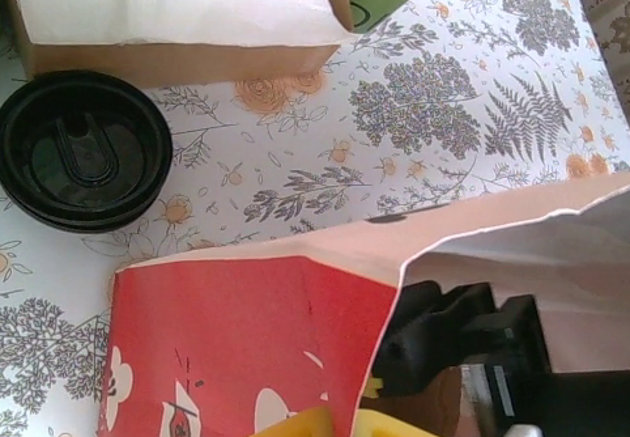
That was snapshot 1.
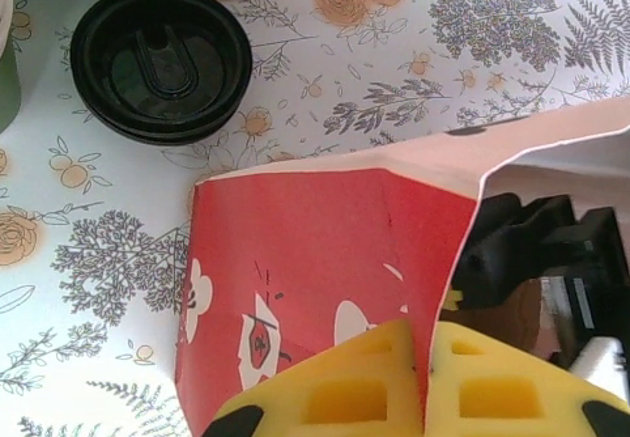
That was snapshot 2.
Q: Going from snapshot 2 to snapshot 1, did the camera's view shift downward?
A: no
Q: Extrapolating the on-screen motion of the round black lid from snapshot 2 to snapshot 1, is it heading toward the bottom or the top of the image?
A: the bottom
